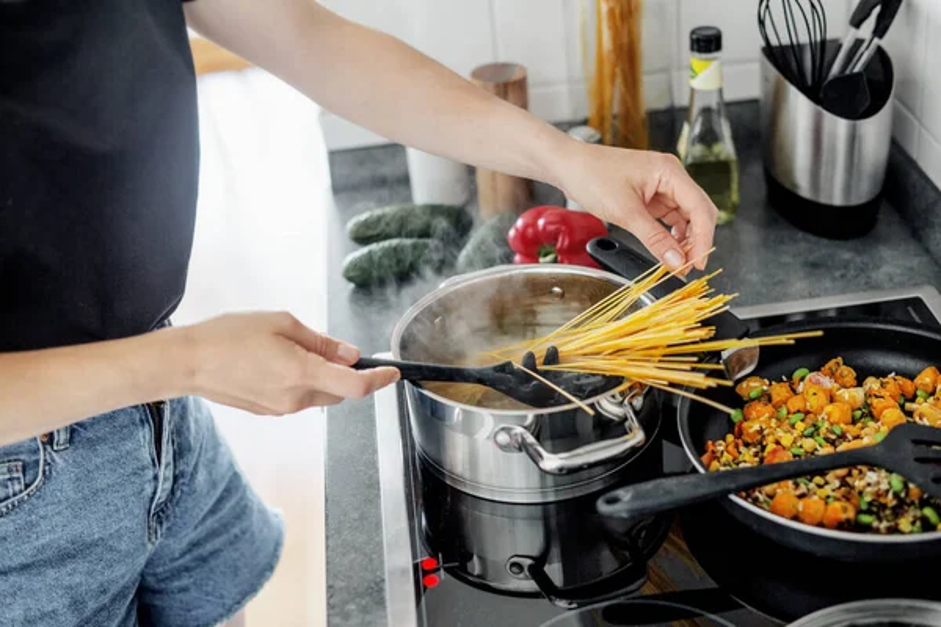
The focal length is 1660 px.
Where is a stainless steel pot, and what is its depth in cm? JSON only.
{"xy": [518, 428], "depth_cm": 129.5}
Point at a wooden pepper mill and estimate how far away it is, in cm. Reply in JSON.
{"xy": [488, 179], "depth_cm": 183.2}
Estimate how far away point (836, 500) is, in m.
1.280
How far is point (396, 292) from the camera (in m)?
1.710
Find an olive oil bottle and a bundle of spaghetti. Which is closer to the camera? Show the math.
Olive oil bottle: pixel (709, 127), depth: about 172.1 cm
Bundle of spaghetti: pixel (650, 337), depth: about 136.1 cm
Depths: 136.1 < 172.1
Closer: bundle of spaghetti
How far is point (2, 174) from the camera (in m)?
1.304
